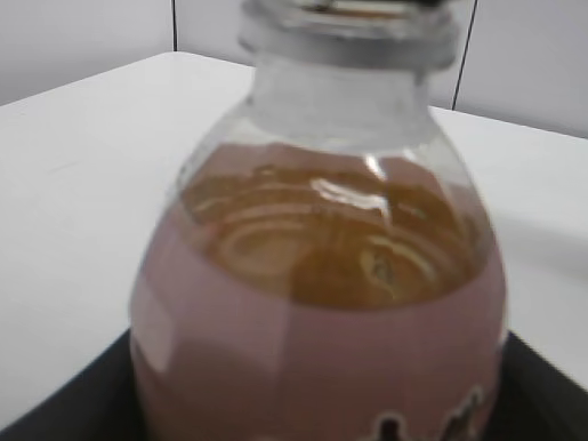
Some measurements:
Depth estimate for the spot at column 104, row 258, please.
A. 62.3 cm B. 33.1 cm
B
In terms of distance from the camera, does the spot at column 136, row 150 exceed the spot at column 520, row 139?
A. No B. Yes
A
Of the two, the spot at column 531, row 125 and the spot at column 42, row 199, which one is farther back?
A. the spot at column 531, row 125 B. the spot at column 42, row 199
A
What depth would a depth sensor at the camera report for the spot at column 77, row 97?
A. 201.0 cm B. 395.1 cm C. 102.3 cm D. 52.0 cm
D
